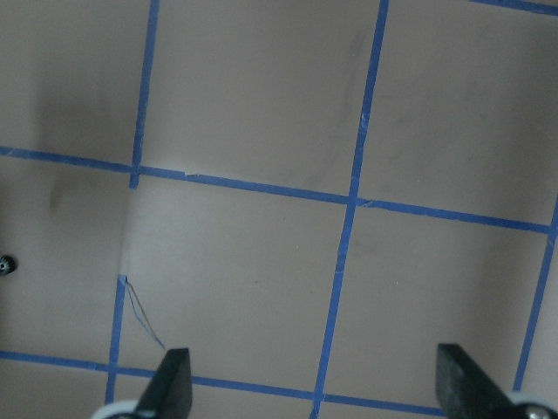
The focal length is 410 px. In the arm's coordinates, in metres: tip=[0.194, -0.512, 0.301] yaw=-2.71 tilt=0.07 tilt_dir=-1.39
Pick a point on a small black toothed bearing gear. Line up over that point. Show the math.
Small black toothed bearing gear: at (9, 266)
Spot straight below the gripper: (287, 248)
Error right in the picture: about -0.315 m
Error up in the picture: about -0.011 m
Picture right, in the arm's axes = (cos(yaw), sin(yaw)) = (cos(-2.71), sin(-2.71)) = (-0.908, -0.418)
Picture up, in the arm's axes = (-sin(yaw), cos(yaw)) = (0.418, -0.908)
Move = error right * picture right + error up * picture up = -0.315 * (-0.908, -0.418) + (-0.011) * (0.418, -0.908) = (0.281, 0.142) m
New position = tip + move = (0.194, -0.512) + (0.281, 0.142) = (0.475, -0.370) m
Length of the move = sqrt(0.281^2 + 0.142^2) = 0.315 m
Lined up to begin with (within 0.02 m)? 0.315 >= 0.02, so no
